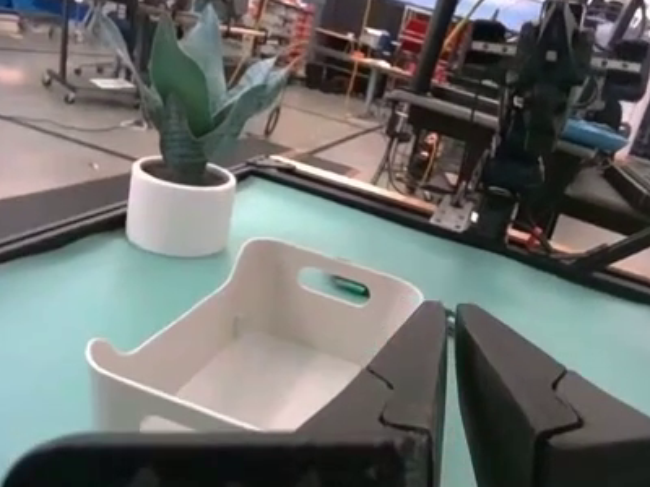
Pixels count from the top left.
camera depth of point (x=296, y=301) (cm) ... 44.7
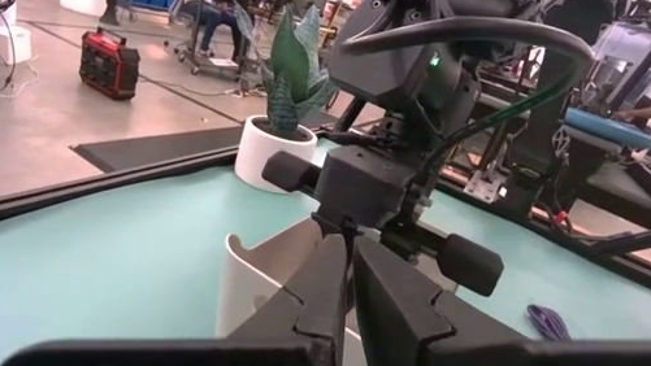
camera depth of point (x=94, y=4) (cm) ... 419.0
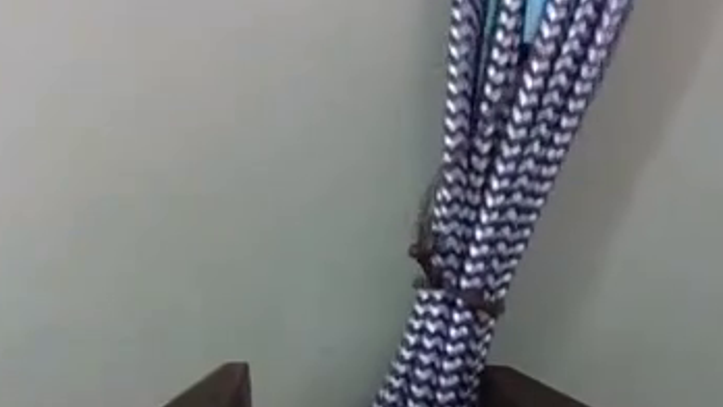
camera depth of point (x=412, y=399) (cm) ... 11.3
